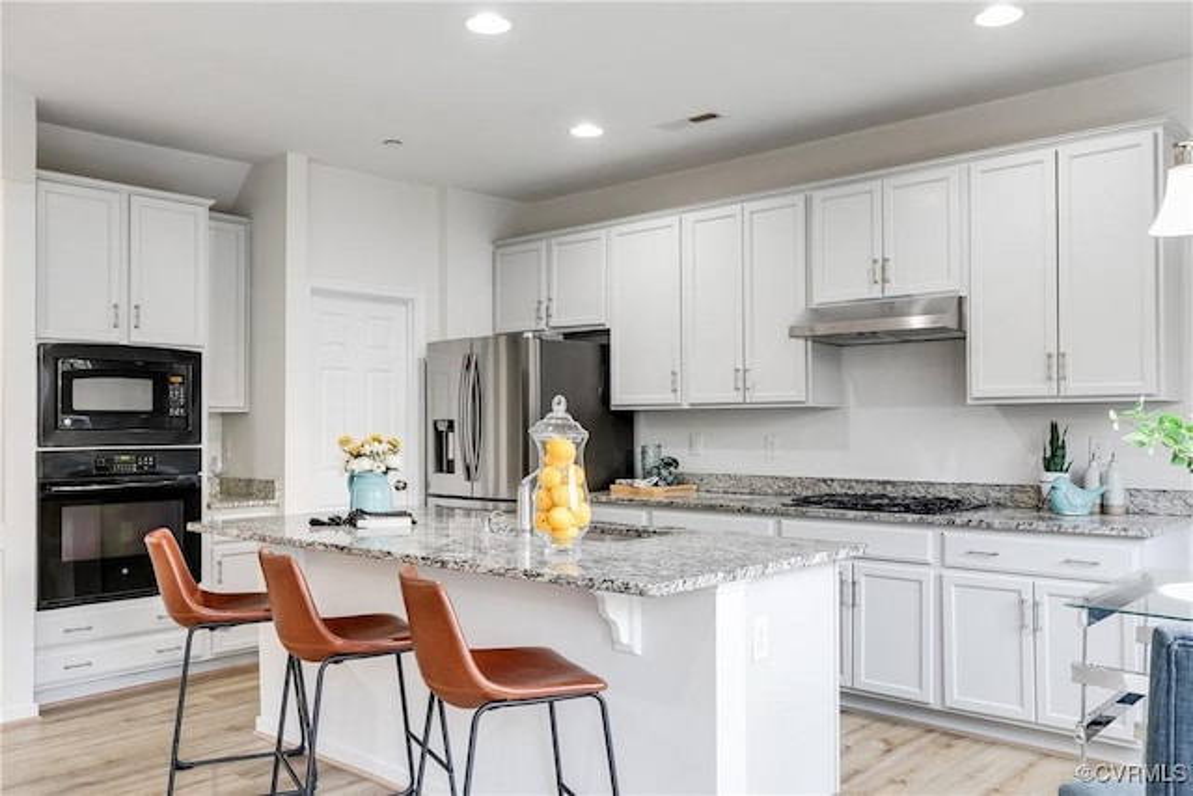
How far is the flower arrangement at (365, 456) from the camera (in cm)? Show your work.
Edges: (338, 449), (401, 450)
True size ≈ 23.6 cm
Apparent size = √((401 − 338)² + (450 − 449)²) = 63 px
Focal length ≈ 980 px
Distance from the camera = focal length × true size / apparent size = 980 × 23.6 / 63 = 367.1 cm
